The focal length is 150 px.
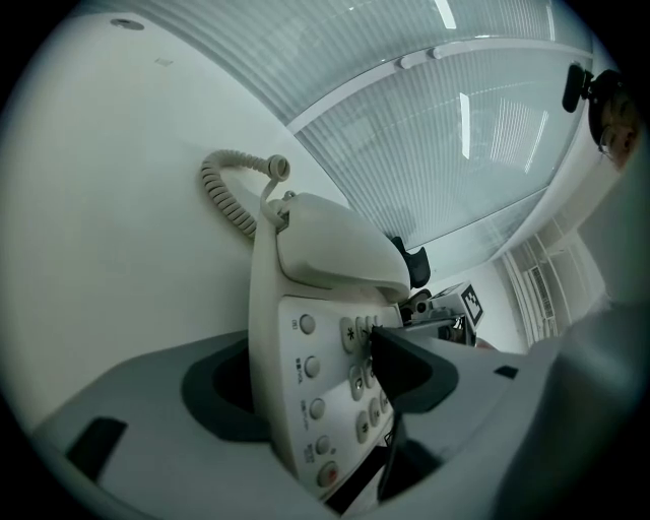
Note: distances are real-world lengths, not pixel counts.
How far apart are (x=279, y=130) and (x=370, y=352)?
366 millimetres

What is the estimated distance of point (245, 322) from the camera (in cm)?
9.8

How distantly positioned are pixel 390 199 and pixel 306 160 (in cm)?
43.4

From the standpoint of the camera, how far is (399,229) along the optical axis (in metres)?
0.81

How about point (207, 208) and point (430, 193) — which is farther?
point (430, 193)

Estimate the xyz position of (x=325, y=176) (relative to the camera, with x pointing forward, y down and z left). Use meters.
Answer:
(0.376, -0.219, 0.002)

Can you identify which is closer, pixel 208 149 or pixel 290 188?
pixel 208 149

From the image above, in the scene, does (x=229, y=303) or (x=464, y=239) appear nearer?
(x=229, y=303)

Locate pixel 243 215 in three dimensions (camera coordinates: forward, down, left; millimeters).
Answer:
(108, -33, 65)

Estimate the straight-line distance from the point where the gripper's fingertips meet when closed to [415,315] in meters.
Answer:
0.19

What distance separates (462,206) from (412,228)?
31.4cm

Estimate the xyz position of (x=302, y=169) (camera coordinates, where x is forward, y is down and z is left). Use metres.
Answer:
(0.270, -0.174, 0.047)

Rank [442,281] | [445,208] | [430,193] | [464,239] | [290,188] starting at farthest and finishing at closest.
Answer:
[442,281], [464,239], [445,208], [430,193], [290,188]

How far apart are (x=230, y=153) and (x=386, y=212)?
2.230 ft

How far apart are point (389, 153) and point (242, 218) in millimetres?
496

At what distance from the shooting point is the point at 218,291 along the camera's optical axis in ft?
0.29

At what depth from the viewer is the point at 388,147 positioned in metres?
0.39

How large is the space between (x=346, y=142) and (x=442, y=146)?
33.5cm

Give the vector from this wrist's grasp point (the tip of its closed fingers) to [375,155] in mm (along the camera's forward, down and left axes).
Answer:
(302, -374, -144)

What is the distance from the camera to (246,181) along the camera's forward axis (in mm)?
140

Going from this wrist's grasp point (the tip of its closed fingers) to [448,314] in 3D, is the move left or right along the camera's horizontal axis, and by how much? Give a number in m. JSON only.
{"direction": "right", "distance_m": 0.167}

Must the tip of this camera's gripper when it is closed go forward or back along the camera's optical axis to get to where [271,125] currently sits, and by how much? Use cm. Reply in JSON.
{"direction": "forward", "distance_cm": 10.8}

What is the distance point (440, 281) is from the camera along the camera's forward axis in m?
2.41

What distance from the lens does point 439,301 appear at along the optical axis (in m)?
0.20

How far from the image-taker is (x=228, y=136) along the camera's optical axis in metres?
0.13

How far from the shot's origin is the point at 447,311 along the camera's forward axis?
0.590ft

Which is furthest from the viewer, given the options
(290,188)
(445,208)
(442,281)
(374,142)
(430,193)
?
(442,281)
